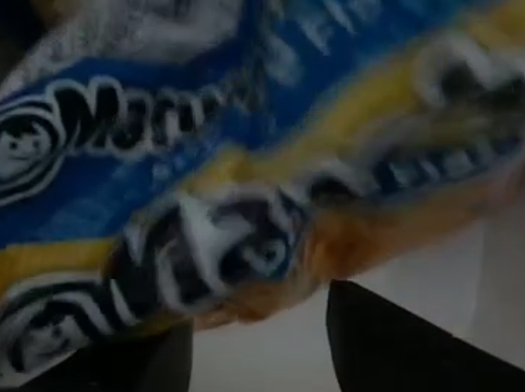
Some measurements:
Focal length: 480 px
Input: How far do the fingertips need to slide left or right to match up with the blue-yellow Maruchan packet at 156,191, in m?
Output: 0.019 meters to the left
